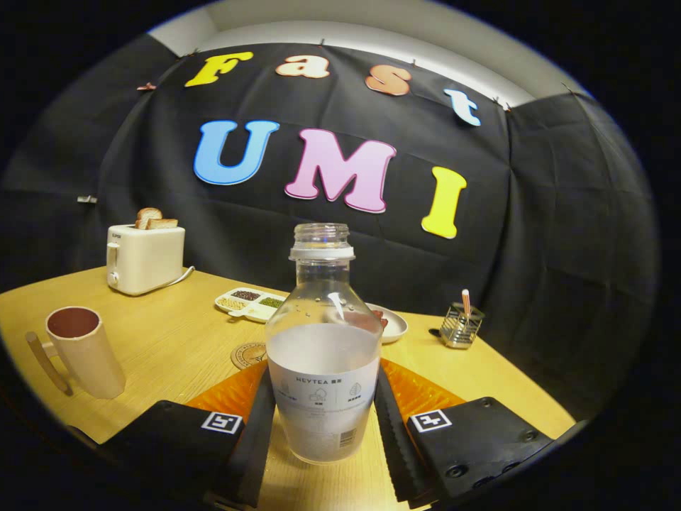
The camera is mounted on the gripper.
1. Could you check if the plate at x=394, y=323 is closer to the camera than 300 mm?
no
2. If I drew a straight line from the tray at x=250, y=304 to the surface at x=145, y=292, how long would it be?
approximately 271 mm
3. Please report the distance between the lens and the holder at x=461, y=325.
approximately 454 mm
